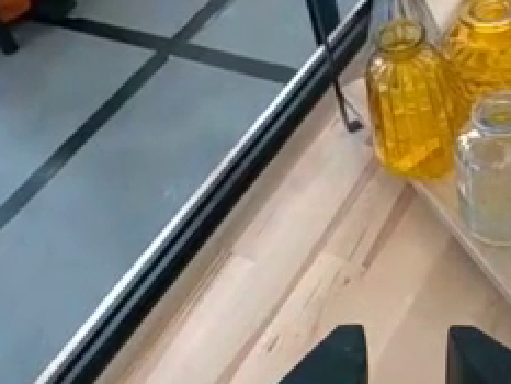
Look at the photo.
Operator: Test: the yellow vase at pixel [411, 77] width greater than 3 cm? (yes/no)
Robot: Yes.
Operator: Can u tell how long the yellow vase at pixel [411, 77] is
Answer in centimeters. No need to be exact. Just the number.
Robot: 12
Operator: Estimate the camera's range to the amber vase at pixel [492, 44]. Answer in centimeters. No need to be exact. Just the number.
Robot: 48
